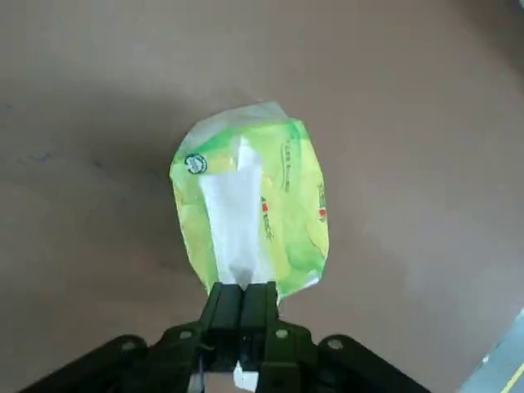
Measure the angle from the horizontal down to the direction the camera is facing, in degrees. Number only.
67
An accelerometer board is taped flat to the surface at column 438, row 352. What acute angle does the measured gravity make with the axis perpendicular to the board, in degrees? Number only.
0
